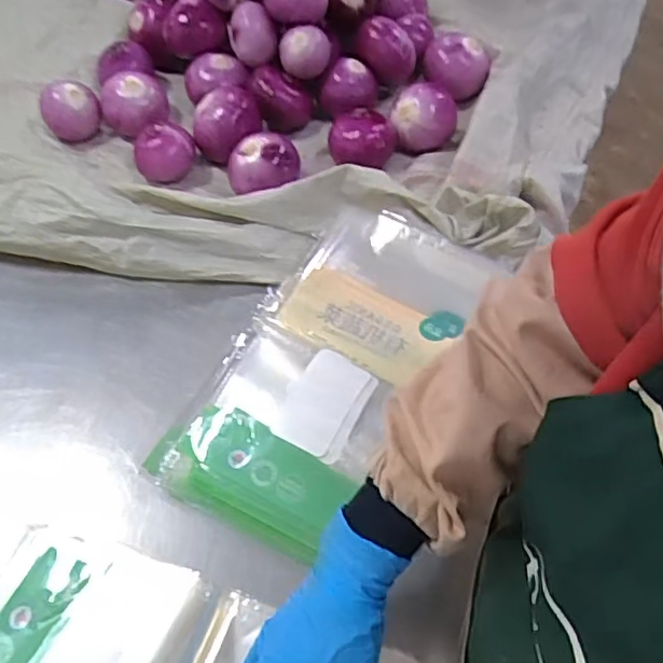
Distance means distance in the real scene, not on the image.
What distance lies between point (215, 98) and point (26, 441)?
0.444 m

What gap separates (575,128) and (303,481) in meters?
0.537

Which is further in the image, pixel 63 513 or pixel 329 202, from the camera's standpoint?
pixel 329 202

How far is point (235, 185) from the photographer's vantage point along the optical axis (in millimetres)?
751

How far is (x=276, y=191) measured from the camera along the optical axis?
0.697m

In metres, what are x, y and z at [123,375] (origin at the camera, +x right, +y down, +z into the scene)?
(-0.214, 0.046, 0.635)

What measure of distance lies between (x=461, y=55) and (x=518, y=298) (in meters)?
0.573

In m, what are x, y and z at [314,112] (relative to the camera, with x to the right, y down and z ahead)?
(-0.023, -0.289, 0.840)

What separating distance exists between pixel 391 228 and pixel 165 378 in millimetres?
298

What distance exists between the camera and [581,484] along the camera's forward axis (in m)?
0.309

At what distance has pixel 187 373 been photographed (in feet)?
2.102

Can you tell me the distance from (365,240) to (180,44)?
37.9 cm

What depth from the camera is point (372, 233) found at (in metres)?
0.706

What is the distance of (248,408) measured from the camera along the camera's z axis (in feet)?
1.942

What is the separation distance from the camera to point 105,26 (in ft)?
2.990

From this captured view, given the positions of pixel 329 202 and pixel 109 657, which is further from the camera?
pixel 329 202

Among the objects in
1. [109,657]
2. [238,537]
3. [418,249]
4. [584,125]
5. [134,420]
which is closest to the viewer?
[109,657]

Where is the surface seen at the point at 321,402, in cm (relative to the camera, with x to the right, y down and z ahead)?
(-0.9, 6.8, 58.3)

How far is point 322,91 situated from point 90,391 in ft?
1.594

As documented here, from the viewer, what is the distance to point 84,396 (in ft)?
2.036

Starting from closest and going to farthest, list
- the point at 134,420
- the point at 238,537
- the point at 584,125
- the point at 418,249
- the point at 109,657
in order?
1. the point at 109,657
2. the point at 238,537
3. the point at 134,420
4. the point at 418,249
5. the point at 584,125

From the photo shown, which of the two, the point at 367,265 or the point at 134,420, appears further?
the point at 367,265

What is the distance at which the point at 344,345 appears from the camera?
642 mm
